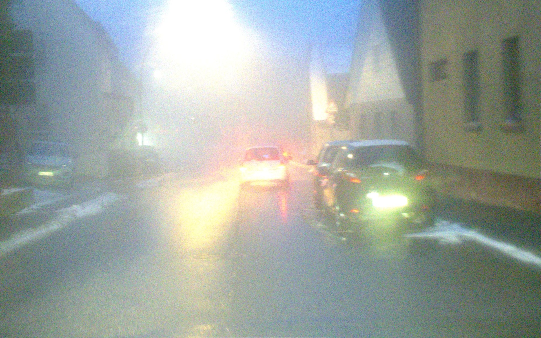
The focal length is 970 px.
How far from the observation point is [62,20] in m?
41.6

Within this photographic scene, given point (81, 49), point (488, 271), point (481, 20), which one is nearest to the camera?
point (488, 271)

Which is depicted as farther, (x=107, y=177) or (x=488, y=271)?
(x=107, y=177)

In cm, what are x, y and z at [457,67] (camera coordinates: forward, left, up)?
(2139, -418, 215)

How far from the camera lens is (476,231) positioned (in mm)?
14911

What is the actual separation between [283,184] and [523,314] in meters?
22.6

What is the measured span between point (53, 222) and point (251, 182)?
41.3 ft

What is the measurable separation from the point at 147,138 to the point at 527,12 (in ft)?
101

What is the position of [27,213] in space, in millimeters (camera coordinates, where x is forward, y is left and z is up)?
(22865, 5719, -1117)

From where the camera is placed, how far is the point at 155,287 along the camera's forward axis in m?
10.6

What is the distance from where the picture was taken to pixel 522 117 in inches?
677

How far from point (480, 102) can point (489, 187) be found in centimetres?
190

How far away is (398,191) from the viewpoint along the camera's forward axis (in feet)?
51.5

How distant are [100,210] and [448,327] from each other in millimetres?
15711

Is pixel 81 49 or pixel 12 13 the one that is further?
pixel 81 49

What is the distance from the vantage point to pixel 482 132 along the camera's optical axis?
64.1 feet

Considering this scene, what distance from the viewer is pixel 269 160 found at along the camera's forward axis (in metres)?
31.3

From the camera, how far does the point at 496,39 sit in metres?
18.2

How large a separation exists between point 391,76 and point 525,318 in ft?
81.7

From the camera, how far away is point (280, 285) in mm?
10562

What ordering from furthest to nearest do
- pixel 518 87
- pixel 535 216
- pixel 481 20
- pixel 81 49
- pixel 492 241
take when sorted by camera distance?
1. pixel 81 49
2. pixel 481 20
3. pixel 518 87
4. pixel 535 216
5. pixel 492 241

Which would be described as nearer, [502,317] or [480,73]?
[502,317]

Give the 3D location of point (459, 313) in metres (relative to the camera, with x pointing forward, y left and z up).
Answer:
(8.45, -1.67, -1.29)
